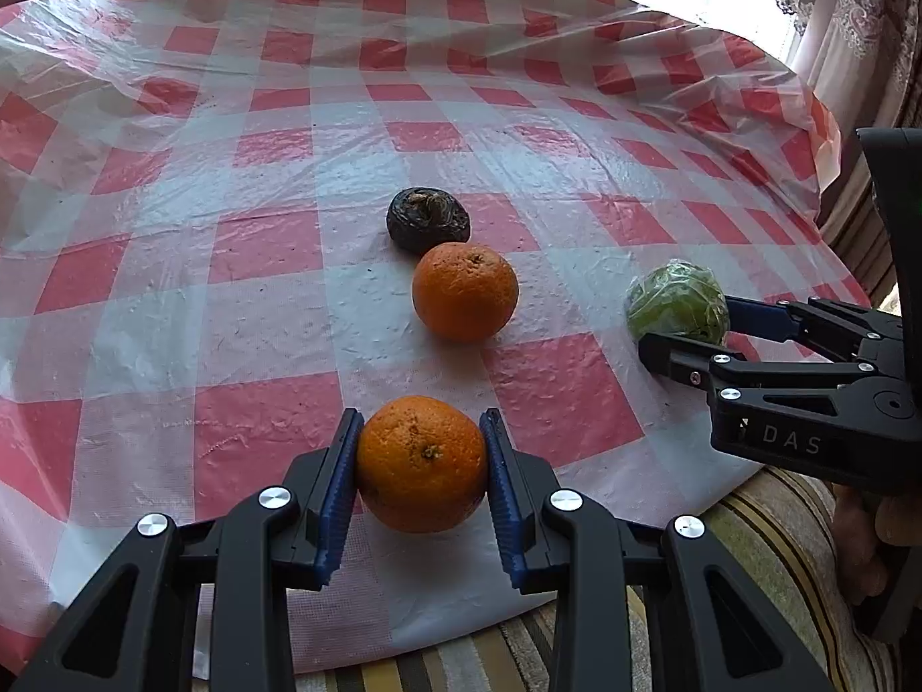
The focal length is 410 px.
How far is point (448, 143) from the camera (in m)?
0.287
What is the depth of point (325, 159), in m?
0.254
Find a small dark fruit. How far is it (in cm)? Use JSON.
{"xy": [426, 218], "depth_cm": 18.8}
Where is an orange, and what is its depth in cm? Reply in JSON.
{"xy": [422, 460], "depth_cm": 9.3}
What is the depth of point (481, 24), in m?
0.446
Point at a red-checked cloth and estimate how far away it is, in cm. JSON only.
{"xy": [151, 282], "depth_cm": 17.1}
